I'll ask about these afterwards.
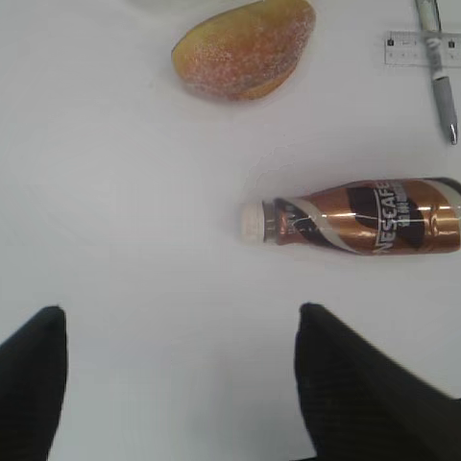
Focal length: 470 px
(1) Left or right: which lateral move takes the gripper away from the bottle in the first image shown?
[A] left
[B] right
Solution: [A] left
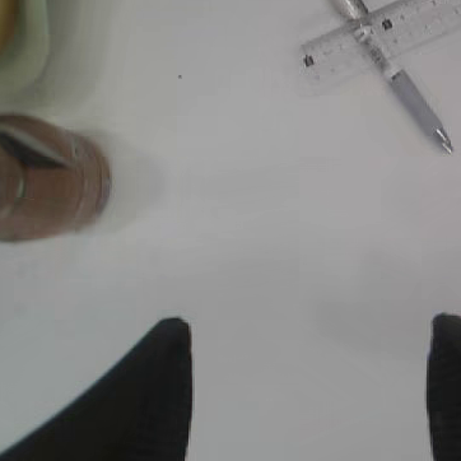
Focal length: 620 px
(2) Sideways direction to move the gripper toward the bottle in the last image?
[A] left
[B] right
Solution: [A] left
